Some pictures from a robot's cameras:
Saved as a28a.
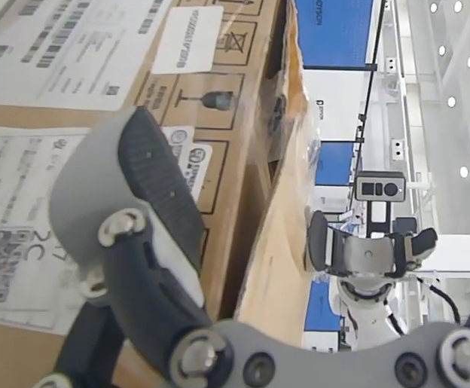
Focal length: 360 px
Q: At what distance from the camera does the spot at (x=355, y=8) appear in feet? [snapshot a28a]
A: 8.0ft.
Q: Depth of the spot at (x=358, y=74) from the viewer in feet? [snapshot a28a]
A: 10.1ft.
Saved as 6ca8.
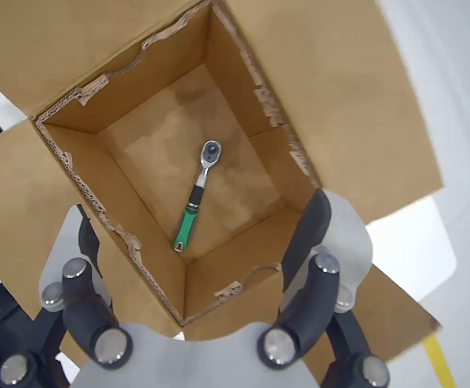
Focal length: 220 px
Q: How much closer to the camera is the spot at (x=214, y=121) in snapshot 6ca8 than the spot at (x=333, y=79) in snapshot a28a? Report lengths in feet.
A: 9.3ft.
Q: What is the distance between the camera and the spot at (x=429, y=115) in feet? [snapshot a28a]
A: 19.3ft.
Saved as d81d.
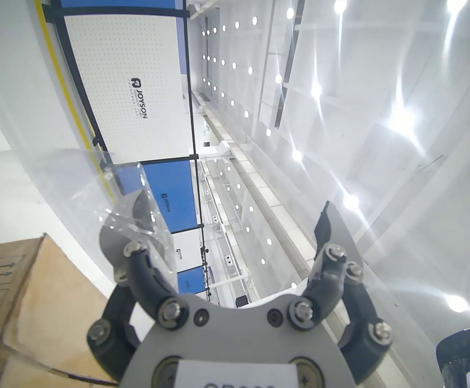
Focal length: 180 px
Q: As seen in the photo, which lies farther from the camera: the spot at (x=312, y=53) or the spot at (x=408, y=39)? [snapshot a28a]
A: The spot at (x=408, y=39).
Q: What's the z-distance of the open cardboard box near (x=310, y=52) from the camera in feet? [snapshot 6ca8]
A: 0.8ft.
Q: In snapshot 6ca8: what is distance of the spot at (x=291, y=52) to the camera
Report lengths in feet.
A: 0.8ft.
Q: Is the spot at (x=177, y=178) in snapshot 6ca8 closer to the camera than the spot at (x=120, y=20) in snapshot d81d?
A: Yes.
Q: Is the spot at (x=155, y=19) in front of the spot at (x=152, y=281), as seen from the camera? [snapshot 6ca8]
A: Yes.
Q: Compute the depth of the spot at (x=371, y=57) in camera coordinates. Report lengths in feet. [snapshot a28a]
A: 9.4ft.
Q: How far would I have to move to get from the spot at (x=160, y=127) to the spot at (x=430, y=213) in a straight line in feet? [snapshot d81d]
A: 16.7ft.
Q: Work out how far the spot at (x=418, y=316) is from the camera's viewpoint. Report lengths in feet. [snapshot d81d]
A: 11.4ft.
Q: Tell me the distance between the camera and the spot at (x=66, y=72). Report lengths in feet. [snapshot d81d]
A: 4.9ft.
